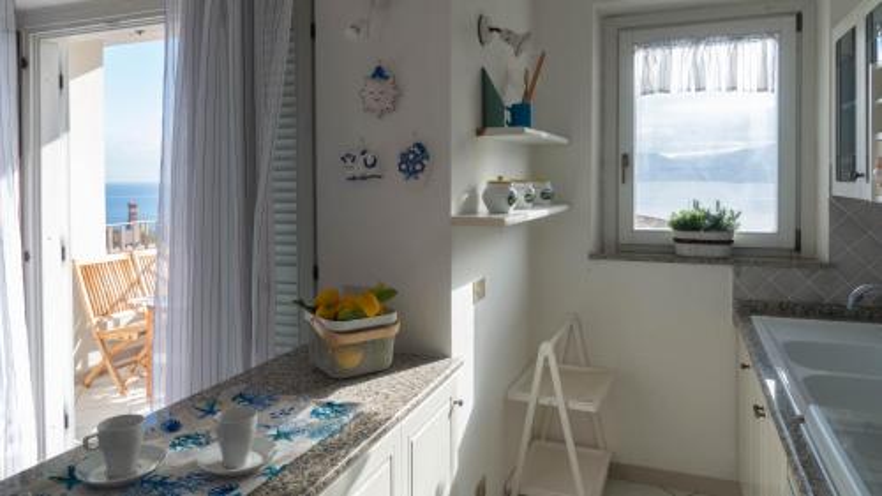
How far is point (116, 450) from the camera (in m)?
1.236
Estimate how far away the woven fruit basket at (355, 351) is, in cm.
190.6
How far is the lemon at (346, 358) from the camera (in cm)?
188.4
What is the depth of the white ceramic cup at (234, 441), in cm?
128.6
